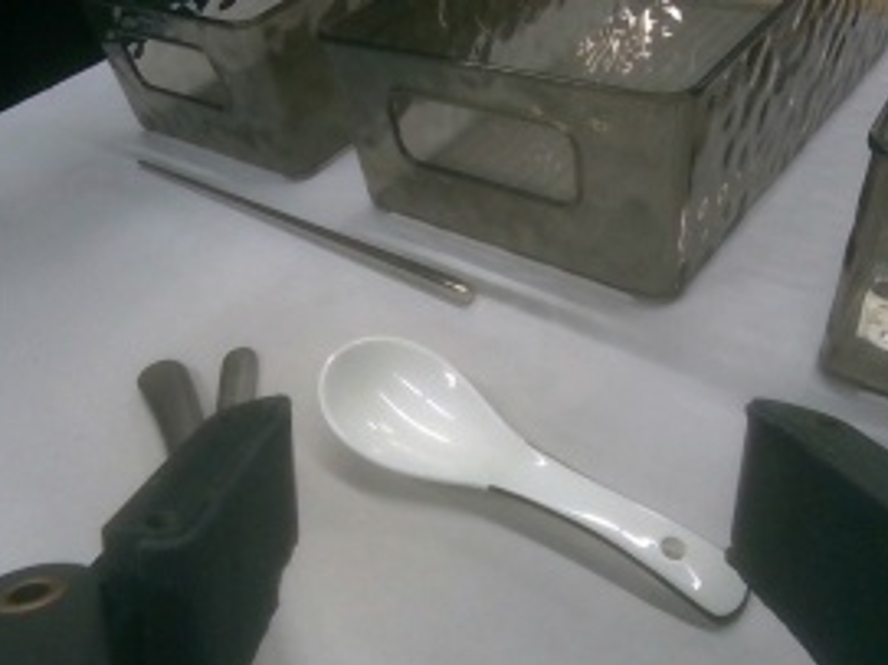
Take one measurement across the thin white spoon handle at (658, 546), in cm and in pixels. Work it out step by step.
True size ≈ 6.9 cm
Edges: (517, 463), (745, 598)
Size in pixels = √((745 - 517)² + (598 - 463)²) = 265 px
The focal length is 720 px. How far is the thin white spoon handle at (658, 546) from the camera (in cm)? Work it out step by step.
Distance = focal length · true size / size in pixels = 720 · 6.9 / 265 = 18.7 cm
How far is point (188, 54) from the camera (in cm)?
33.5
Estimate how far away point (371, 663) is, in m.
0.180
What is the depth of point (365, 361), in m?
0.227
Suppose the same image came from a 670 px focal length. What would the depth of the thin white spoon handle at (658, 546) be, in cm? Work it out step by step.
Distance = focal length · true size / size in pixels = 670 · 6.9 / 265 = 17.4 cm
